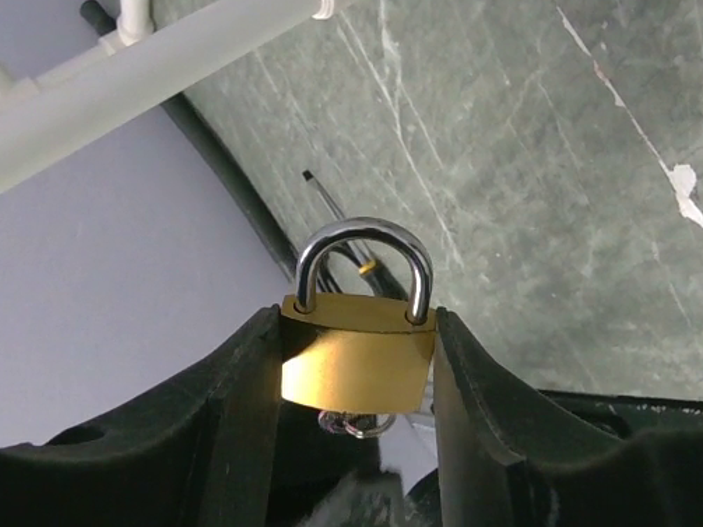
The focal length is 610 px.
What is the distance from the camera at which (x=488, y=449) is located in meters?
0.065

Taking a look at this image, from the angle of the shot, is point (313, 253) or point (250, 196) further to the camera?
point (250, 196)

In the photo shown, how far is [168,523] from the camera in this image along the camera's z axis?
0.213 ft

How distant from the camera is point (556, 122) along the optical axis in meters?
0.282

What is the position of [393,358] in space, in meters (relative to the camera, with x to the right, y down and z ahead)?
(0.010, 0.023, 0.146)

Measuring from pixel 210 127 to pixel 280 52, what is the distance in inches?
9.61

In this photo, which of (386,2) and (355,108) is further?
(355,108)

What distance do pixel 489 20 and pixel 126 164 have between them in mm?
521

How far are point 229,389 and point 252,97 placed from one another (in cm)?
47.7

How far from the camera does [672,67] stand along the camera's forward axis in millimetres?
221

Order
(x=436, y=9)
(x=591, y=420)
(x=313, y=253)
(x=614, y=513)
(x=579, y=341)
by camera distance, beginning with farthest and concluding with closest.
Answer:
(x=591, y=420) > (x=579, y=341) > (x=436, y=9) > (x=313, y=253) > (x=614, y=513)

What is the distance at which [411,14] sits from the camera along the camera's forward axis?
0.314 m

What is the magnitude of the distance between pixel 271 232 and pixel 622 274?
0.450 m

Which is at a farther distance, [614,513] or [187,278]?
[187,278]

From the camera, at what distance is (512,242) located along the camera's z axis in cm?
37.2

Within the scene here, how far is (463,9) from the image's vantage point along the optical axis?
0.284m

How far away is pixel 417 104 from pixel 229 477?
0.304m

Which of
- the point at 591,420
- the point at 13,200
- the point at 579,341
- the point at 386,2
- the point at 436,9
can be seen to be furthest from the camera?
the point at 13,200

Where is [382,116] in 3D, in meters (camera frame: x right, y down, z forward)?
(0.021, -0.097, 0.397)

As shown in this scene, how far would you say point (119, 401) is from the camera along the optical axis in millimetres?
658

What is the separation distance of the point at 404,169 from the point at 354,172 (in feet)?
0.224

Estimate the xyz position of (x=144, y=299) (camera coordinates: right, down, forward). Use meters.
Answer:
(-0.226, 0.039, 0.678)

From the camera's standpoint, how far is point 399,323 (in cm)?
14.6
